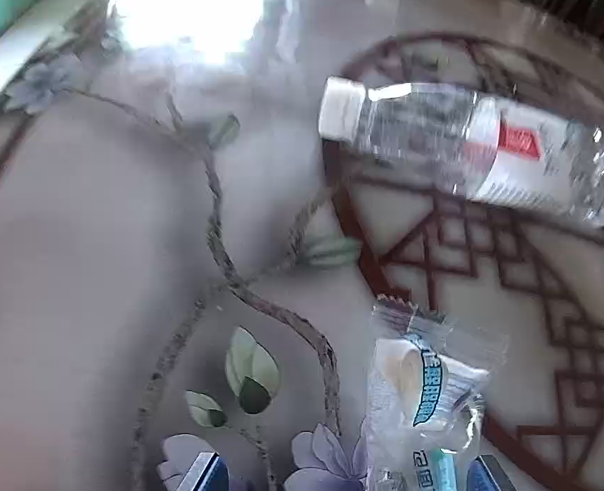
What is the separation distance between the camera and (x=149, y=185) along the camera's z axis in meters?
0.205

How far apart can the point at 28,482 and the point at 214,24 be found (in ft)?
1.041

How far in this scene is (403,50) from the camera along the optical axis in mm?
318

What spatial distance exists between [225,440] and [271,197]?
0.114 metres

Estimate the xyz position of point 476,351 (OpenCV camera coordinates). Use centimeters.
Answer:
(7.7, 4.5, 17.7)

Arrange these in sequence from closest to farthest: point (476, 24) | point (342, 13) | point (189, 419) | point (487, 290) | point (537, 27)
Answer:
point (189, 419) → point (487, 290) → point (342, 13) → point (476, 24) → point (537, 27)

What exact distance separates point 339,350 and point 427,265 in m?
0.063

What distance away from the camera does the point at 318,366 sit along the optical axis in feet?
0.539

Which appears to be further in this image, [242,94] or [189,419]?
[242,94]

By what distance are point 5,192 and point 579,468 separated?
0.323m

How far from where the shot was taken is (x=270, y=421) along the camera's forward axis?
0.490ft

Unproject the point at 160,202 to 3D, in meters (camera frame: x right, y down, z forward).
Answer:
(-0.067, -0.023, 0.200)

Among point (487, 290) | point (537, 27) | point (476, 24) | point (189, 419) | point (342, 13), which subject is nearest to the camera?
point (189, 419)

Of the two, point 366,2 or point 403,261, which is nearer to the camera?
point 403,261

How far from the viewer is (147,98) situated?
0.244 m

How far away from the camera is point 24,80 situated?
252 mm

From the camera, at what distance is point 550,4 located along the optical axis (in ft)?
2.797

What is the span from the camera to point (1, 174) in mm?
202

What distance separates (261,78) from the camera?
266mm

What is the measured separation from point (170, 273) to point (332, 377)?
80mm

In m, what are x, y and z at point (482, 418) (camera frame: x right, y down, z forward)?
(0.076, 0.070, 0.160)

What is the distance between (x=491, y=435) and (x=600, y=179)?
0.148 m

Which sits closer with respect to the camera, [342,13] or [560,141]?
[560,141]
